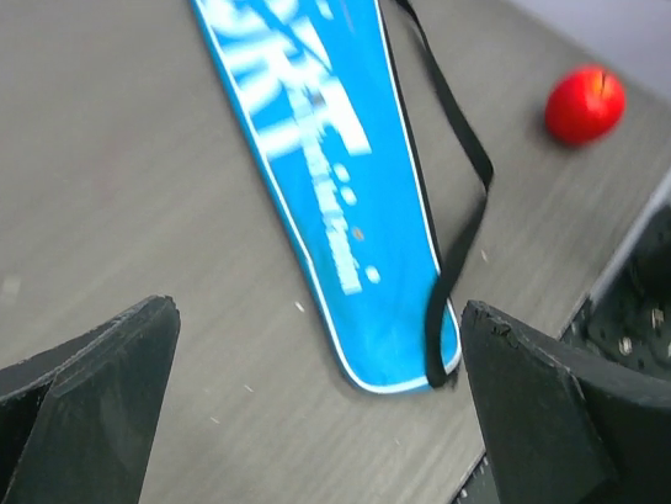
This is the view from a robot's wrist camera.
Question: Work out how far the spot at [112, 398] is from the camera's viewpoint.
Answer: The camera is 103 millimeters from the spot at [112, 398].

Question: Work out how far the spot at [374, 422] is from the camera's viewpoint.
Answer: The camera is 385 millimeters from the spot at [374, 422].

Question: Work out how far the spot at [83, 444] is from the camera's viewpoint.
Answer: The camera is 91 millimeters from the spot at [83, 444].

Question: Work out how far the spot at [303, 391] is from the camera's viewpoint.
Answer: The camera is 388 millimeters from the spot at [303, 391].

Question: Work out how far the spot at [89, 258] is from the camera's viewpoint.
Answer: The camera is 412 millimeters from the spot at [89, 258].

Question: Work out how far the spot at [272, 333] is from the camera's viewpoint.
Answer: The camera is 405 millimeters from the spot at [272, 333].

